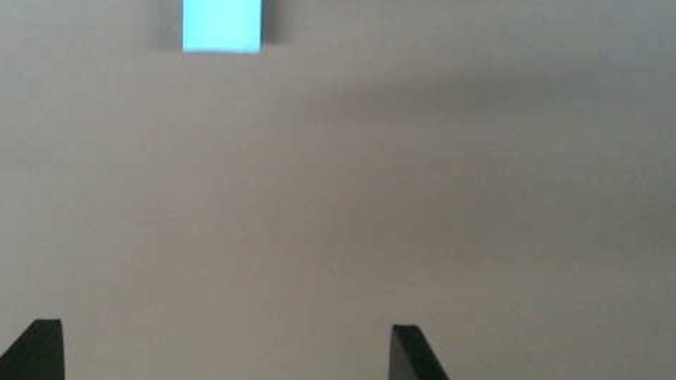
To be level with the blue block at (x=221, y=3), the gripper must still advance 28.2 cm.
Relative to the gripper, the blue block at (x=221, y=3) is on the left.
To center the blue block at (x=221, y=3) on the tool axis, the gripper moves 2.2 cm to the left and 14.9 cm up.
